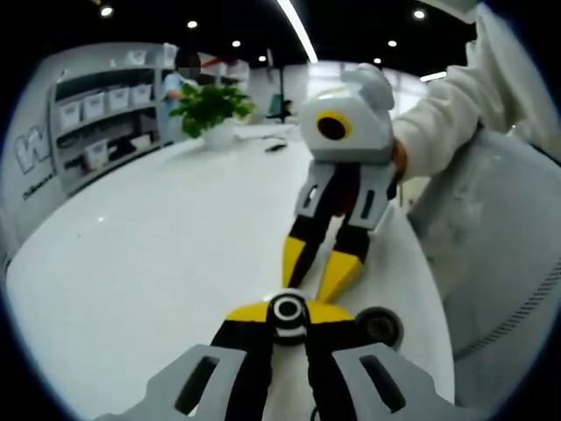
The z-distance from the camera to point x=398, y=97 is 349 centimetres.
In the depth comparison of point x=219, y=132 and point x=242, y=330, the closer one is point x=242, y=330.
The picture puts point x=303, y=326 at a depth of 11 centimetres.
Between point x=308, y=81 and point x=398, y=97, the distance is 244 centimetres.
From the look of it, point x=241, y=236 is 22 centimetres from the camera.
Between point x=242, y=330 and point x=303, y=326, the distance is 6 centimetres.
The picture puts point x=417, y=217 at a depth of 25 centimetres.
